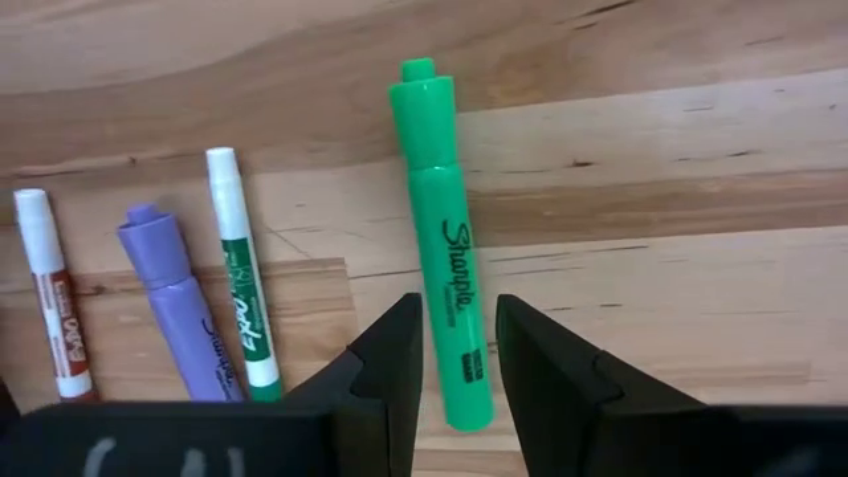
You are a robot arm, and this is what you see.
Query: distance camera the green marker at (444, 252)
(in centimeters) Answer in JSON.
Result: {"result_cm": 13}
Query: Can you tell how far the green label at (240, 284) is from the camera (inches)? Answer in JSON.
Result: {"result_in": 6}
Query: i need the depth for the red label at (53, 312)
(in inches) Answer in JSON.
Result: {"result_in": 7}
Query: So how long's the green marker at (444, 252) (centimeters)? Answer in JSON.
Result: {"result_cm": 12}
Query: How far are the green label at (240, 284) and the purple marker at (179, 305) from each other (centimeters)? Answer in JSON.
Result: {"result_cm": 2}
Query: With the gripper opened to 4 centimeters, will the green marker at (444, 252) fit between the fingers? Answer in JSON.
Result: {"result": true}
